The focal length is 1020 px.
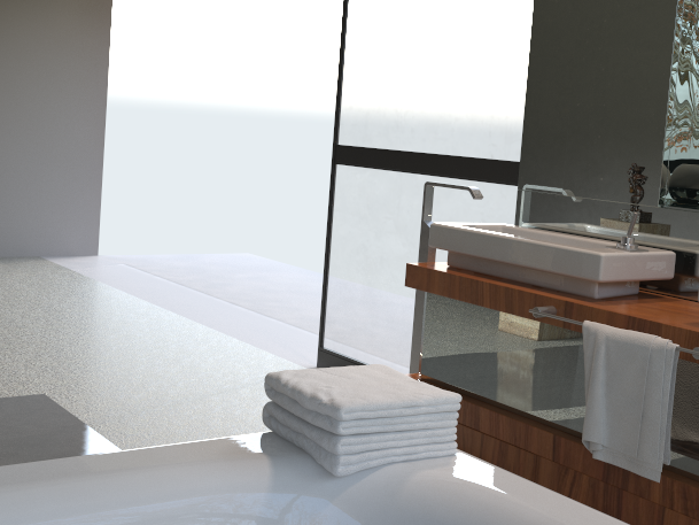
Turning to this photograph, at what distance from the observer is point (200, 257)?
8.43m

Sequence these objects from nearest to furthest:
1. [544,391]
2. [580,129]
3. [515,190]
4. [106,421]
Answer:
[544,391] → [580,129] → [106,421] → [515,190]

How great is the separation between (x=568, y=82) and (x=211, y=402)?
6.25ft

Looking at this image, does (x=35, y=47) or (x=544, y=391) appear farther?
(x=35, y=47)

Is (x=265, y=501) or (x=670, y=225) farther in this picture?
(x=670, y=225)

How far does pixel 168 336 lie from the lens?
539 centimetres

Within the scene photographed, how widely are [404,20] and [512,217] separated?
179 centimetres

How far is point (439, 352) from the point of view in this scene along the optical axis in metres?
3.57

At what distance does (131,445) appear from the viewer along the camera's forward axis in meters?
3.60

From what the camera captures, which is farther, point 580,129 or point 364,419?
point 580,129

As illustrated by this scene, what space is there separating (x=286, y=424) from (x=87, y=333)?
3355 millimetres

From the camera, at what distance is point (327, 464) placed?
6.64ft

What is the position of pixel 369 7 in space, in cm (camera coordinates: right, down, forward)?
(15, -187, 740)

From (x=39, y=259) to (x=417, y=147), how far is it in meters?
3.01

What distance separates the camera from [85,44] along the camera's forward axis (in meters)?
7.75

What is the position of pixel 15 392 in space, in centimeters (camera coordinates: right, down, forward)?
(-136, 53, 411)

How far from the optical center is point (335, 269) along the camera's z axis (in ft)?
24.7

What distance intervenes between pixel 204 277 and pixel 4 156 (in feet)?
5.89

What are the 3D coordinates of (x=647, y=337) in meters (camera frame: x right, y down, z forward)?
(0.78, 0.19, 2.74)

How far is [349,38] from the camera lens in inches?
298

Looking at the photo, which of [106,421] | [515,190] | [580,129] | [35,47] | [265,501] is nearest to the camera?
[265,501]

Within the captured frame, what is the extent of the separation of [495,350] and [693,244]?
697 mm

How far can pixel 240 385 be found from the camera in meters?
4.53
